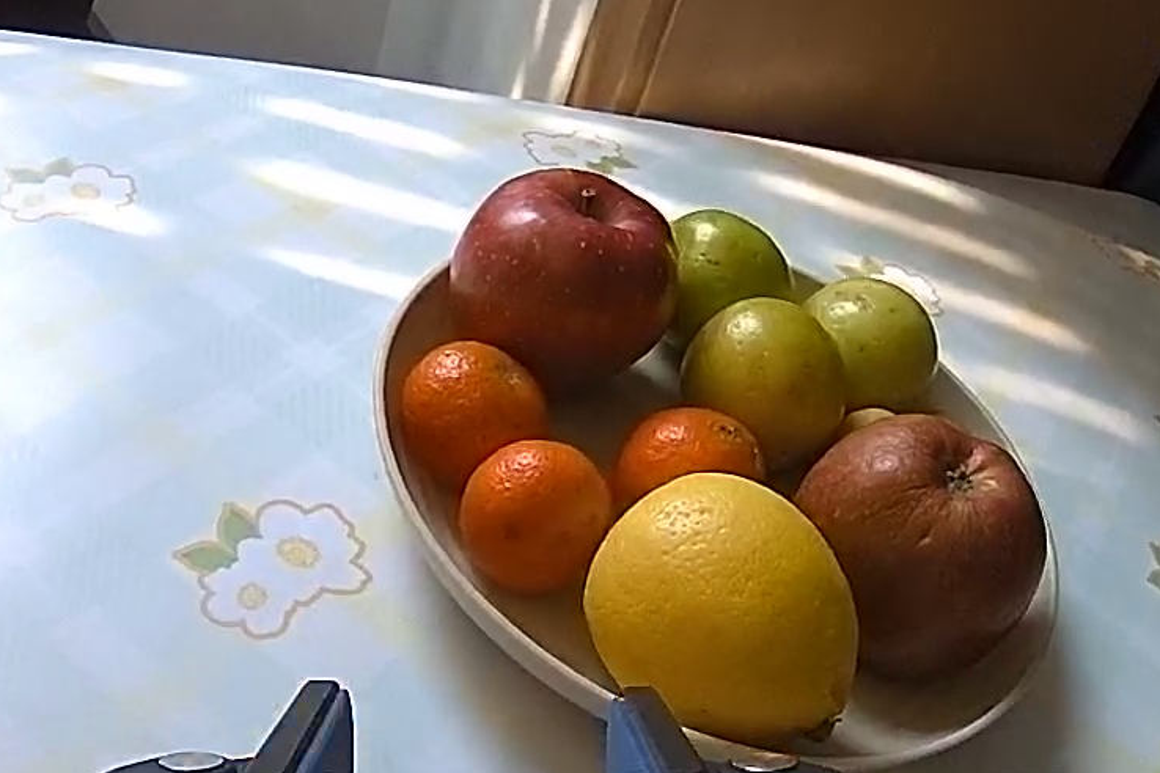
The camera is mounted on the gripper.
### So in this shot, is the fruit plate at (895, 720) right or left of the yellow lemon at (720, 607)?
Right.

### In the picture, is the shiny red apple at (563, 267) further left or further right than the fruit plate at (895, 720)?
Left.

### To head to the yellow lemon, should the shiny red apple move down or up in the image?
Down.

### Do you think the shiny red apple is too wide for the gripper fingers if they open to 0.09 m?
No.

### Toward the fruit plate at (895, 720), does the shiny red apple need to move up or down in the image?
Down.

